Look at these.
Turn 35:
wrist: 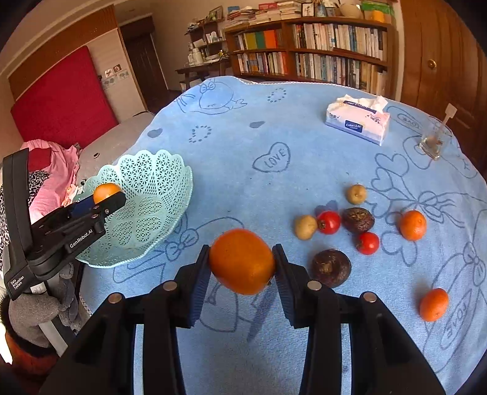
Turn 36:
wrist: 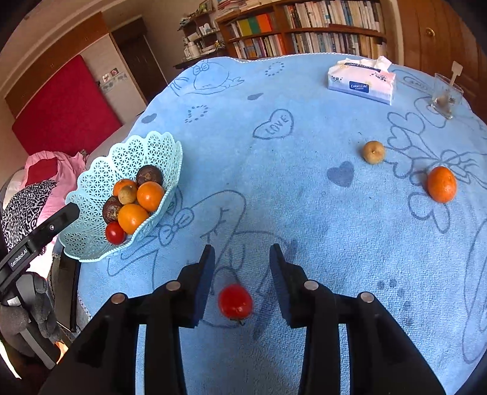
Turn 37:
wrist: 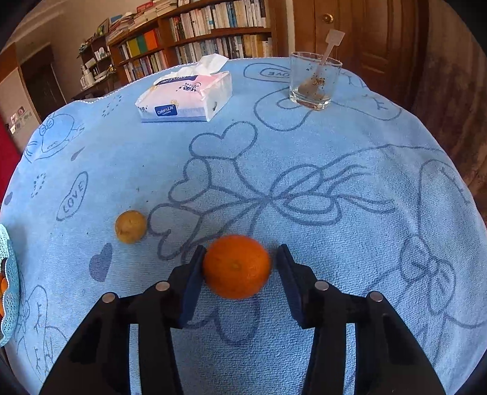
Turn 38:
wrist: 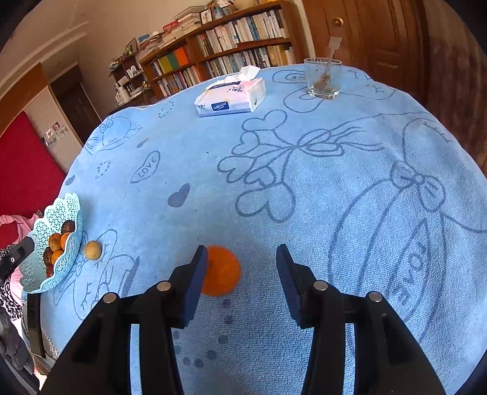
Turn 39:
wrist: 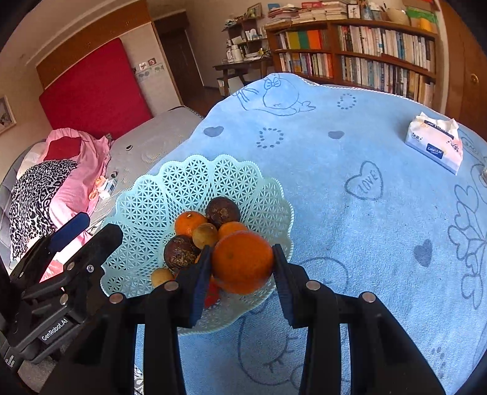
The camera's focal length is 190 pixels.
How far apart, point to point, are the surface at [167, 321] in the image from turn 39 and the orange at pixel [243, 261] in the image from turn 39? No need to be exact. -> Somewhere around 54 mm.
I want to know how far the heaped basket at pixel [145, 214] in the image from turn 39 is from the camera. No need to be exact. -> Maybe 232 mm.
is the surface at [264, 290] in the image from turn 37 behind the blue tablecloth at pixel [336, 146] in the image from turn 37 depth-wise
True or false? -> False.
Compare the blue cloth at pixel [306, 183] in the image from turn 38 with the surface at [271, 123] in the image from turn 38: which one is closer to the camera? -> The blue cloth at pixel [306, 183] in the image from turn 38 is closest.
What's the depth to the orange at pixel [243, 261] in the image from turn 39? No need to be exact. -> Its depth is about 100 mm.
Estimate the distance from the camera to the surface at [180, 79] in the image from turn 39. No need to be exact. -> I'd estimate 4285 mm.
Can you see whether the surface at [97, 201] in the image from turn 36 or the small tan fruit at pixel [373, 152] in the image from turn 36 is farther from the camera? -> The surface at [97, 201] in the image from turn 36, it's more distant.
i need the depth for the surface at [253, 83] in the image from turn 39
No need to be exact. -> Its depth is about 369 mm.
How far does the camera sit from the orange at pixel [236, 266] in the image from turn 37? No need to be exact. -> 95 mm, roughly.
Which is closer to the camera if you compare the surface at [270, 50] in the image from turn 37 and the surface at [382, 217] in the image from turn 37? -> The surface at [382, 217] in the image from turn 37 sits closer.
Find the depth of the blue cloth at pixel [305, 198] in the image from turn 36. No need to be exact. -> The depth is 179 mm.
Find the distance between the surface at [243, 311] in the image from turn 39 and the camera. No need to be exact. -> I'd say 125 mm.
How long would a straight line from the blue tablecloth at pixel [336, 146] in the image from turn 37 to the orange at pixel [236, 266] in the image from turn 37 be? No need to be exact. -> Looks like 163 mm.
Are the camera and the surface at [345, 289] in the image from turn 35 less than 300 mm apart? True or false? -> True.
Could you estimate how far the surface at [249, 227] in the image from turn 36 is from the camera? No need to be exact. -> 177 mm or so.
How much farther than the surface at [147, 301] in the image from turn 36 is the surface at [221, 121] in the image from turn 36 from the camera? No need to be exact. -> Approximately 247 mm.
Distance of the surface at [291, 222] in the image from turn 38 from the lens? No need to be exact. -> About 164 mm from the camera.
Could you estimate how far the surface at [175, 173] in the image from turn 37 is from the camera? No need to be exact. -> Roughly 179 mm.
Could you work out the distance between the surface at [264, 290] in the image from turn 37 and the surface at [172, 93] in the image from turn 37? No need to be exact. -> Roughly 244 mm in a straight line.
